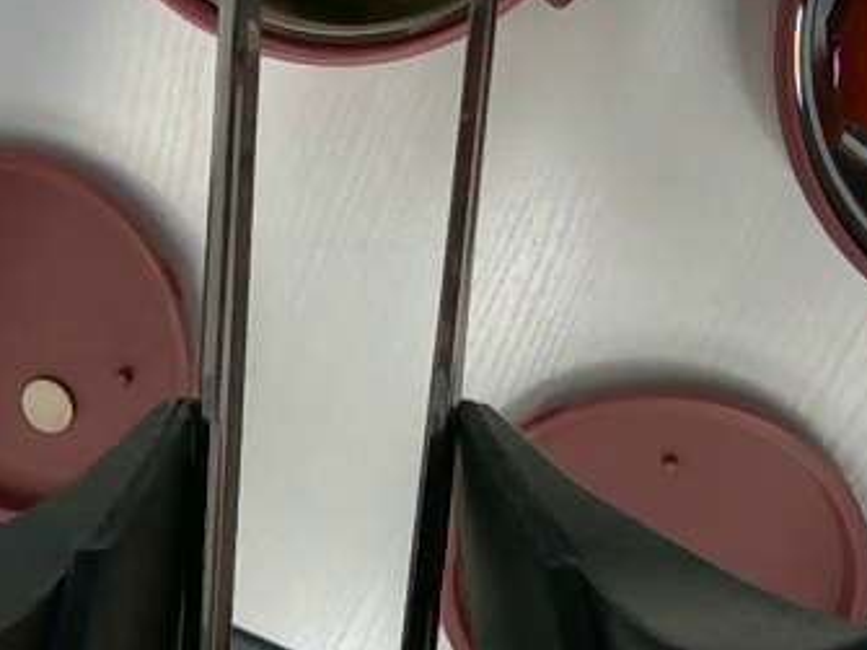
Q1. Would moving the gripper 25 centimetres in its pointing direction leave it still before the maroon disc lid at pixel <11, 325>?
A1. nope

Q2. Should the end effector go left or right so it's aligned with the maroon disc lid at pixel <11, 325>?
A2. left

